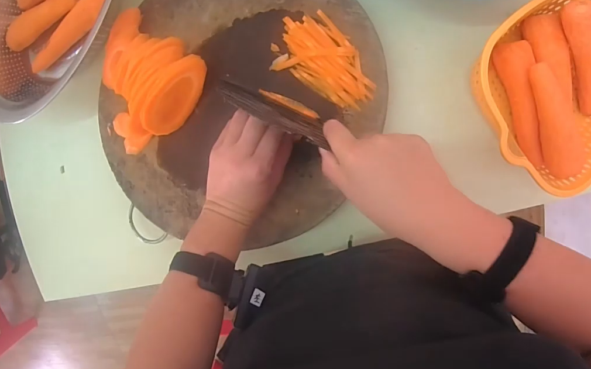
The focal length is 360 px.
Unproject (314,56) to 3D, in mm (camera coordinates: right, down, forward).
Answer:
(15, -132, 359)

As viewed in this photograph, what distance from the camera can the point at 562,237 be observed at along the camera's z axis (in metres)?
0.980

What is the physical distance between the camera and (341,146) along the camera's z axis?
28.6 cm

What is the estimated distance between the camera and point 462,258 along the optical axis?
9.55 inches

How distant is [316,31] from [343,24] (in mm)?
33

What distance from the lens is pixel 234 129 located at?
337mm

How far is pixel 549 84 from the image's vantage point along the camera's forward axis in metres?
0.325

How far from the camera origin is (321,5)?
0.361 metres

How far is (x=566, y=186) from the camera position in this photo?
34.6 centimetres

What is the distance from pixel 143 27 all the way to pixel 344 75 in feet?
0.805

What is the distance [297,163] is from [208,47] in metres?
0.168

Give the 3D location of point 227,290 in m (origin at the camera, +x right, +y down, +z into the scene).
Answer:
(-0.070, 0.101, 0.341)

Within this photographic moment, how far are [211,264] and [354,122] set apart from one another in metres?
0.208

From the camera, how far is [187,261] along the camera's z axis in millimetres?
339

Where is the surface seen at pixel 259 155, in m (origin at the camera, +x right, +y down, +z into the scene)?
(-0.034, -0.027, 0.333)

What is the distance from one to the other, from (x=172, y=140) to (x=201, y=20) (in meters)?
0.137

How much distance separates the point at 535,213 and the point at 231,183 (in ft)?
4.131

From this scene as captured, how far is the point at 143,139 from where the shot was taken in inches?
15.16
